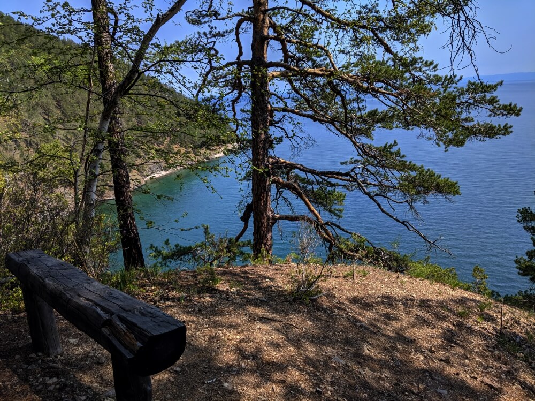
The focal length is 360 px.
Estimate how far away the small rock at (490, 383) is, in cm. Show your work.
Opposite edges: (481, 378), (502, 389)
Physical size ≈ 24.6 cm
Apparent size = √((502 - 481)² + (389 - 378)²) = 24 px
Depth = focal length · physical size / apparent size = 360 · 24.6 / 24 = 369.0 cm
